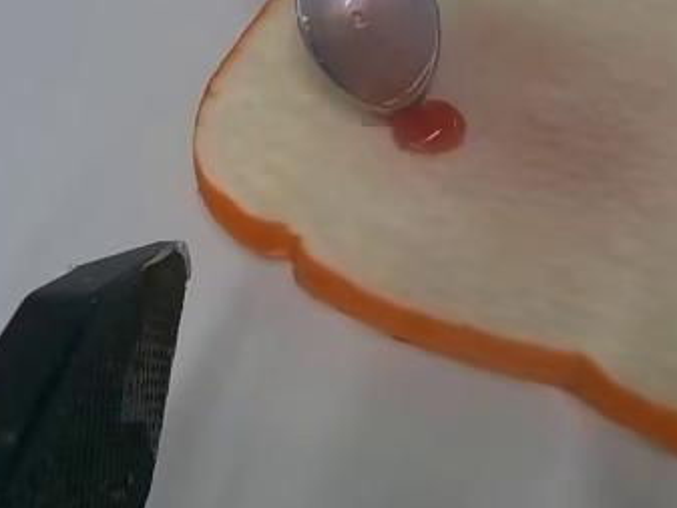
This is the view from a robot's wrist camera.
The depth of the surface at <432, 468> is 13.9cm.
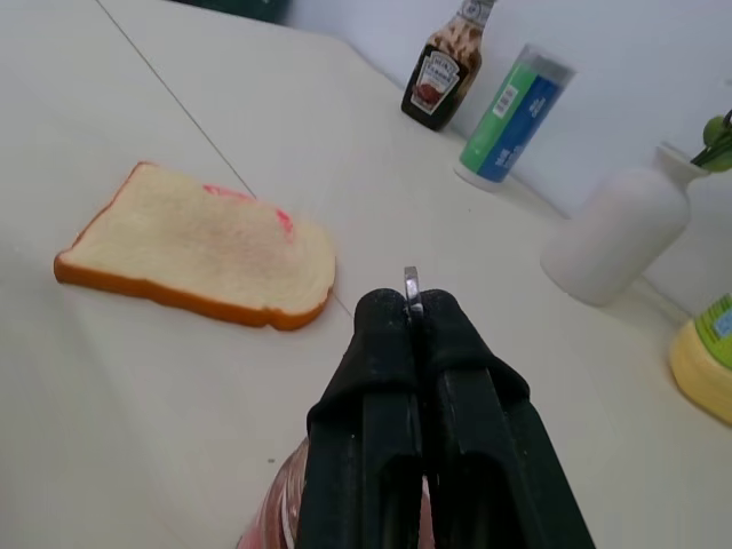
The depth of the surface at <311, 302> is 24.8cm.
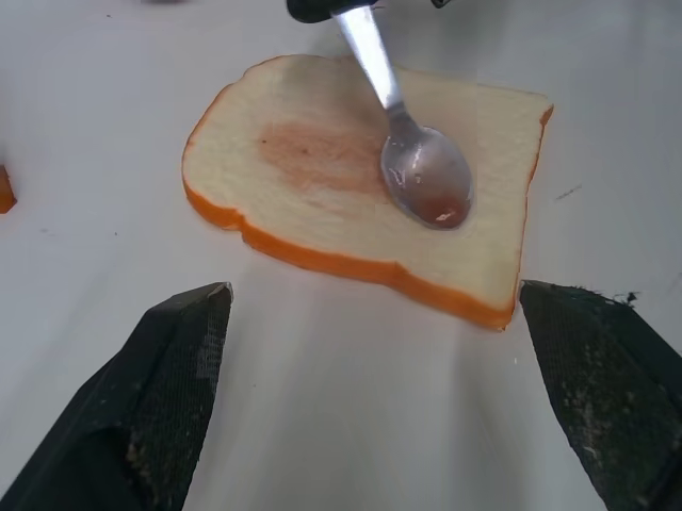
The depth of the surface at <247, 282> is 14.8cm.
